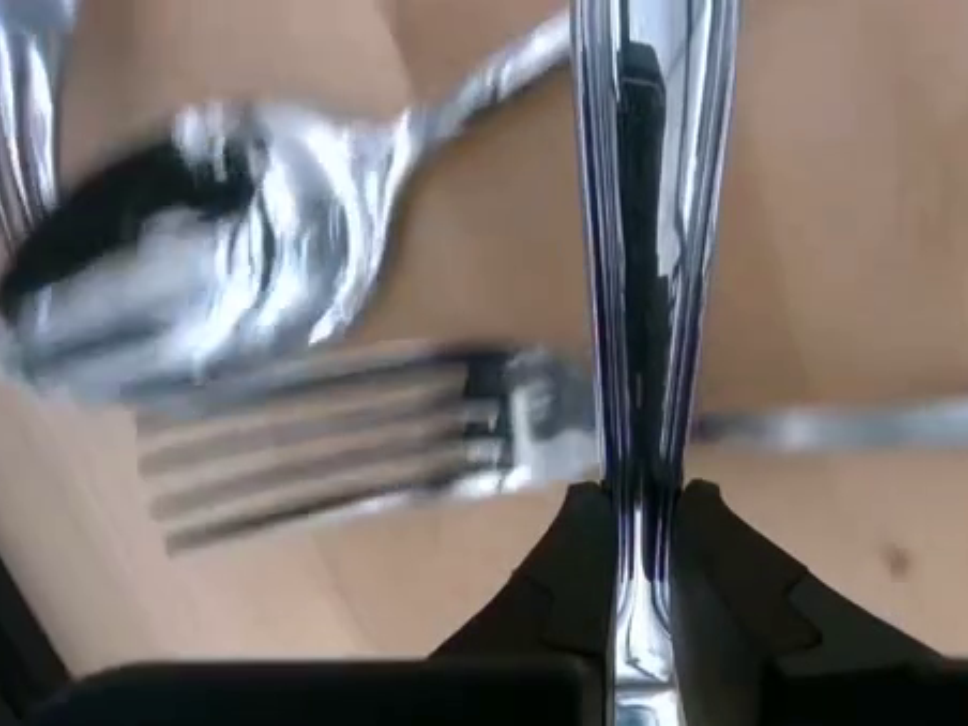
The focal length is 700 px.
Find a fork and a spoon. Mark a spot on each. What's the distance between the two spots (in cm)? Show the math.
Fork: pixel (427, 425), depth ≈ 12.3 cm
Spoon: pixel (193, 268), depth ≈ 10.0 cm
Offset across the image ≈ 3.7 cm
Depth offset = 12.3 − 10.0 = 2.3 cm
Total distance = √(offset across the image² + depth offset²) = √(3.7² + 2.3²) = 4.4 cm
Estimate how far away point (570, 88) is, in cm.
10.7
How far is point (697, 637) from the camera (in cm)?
8.1
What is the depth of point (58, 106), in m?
0.105
